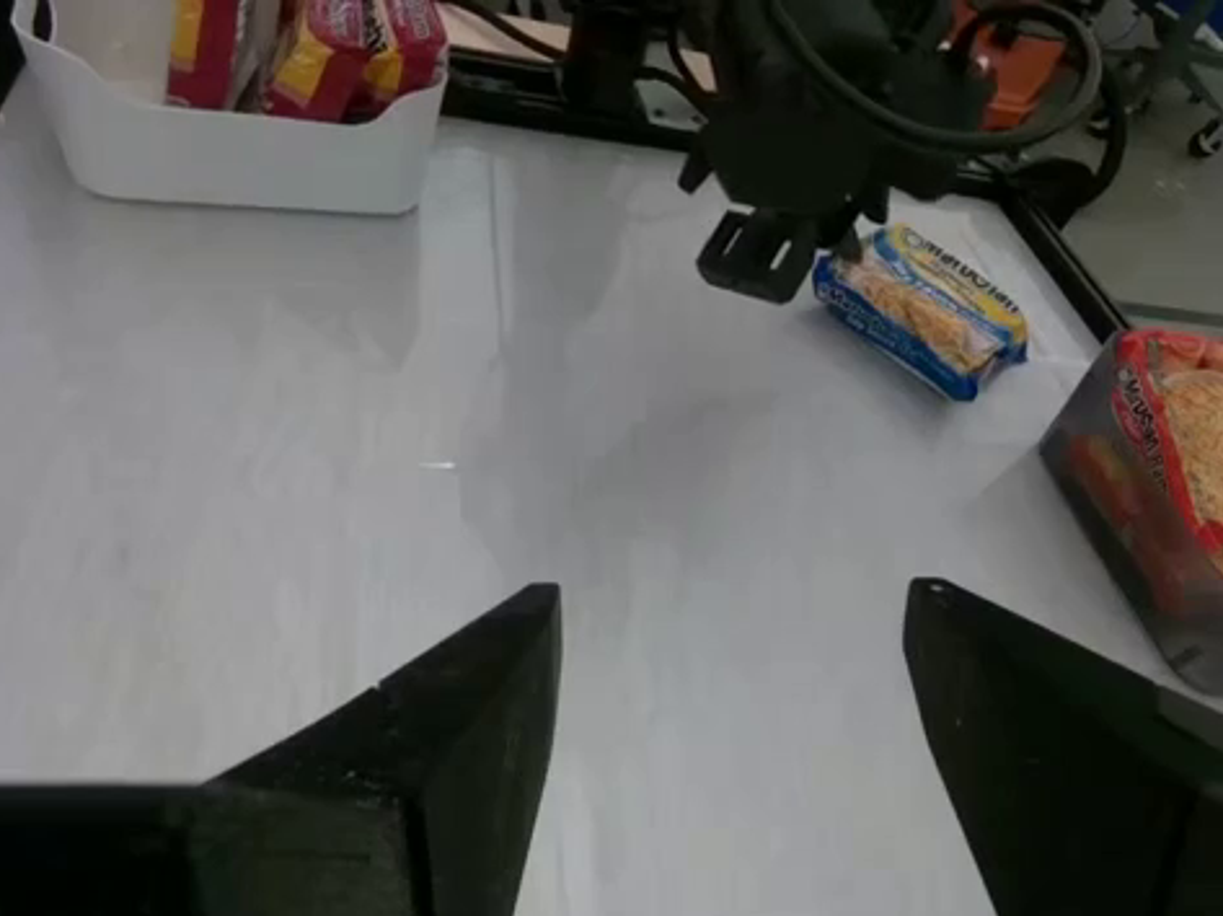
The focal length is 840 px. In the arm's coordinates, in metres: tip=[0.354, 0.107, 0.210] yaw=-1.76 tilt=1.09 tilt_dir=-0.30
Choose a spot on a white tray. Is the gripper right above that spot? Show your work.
White tray: at (148, 151)
Where the gripper would land: below the picture
Gap right in the picture ~ -0.232 m
Gap up in the picture ~ 0.332 m
Picture right, in the arm's axes = (cos(yaw), sin(yaw)) = (cos(-1.76), sin(-1.76)) = (-0.188, -0.982)
Picture up, in the arm's axes = (-sin(yaw), cos(yaw)) = (0.982, -0.188)
Move = gap right * picture right + gap up * picture up = -0.232 * (-0.188, -0.982) + 0.332 * (0.982, -0.188) = (0.370, 0.165) m
Goal = tip + move = (0.354, 0.107) + (0.370, 0.165) = (0.724, 0.272) m
Length of the move = sqrt(0.370**2 + 0.165**2) = 0.405 m
Lined up (within 0.02 m)? 0.405 >= 0.02, so no
